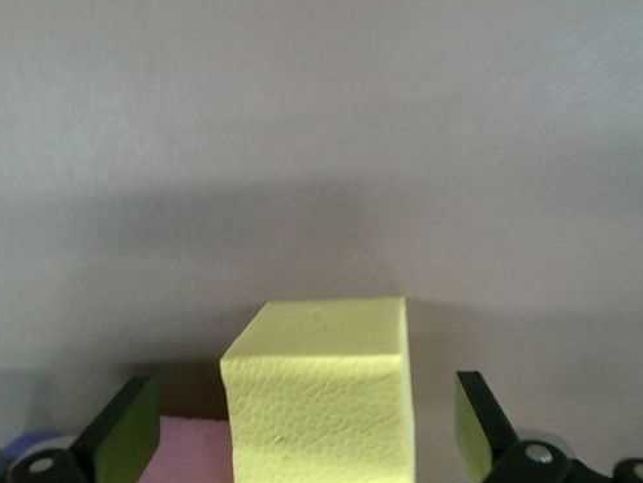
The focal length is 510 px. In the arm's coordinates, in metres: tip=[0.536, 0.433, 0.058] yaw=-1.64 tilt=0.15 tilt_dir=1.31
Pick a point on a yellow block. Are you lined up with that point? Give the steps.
Yellow block: at (315, 372)
Where the gripper would land: (307, 382)
Gap right in the picture: about 0.005 m
Gap up in the picture: about 0.007 m
Picture right, in the arm's axes = (cos(yaw), sin(yaw)) = (cos(-1.64), sin(-1.64)) = (-0.069, -0.998)
Picture up, in the arm's axes = (-sin(yaw), cos(yaw)) = (0.998, -0.069)
Move = gap right * picture right + gap up * picture up = 0.005 * (-0.069, -0.998) + 0.007 * (0.998, -0.069) = (0.007, -0.005) m
New position = tip + move = (0.536, 0.433) + (0.007, -0.005) = (0.543, 0.428) m
Length of the move = sqrt(0.007^2 + (-0.005)^2) = 0.009 m
Lined up (within 0.02 m)? 0.009 < 0.02, so yes
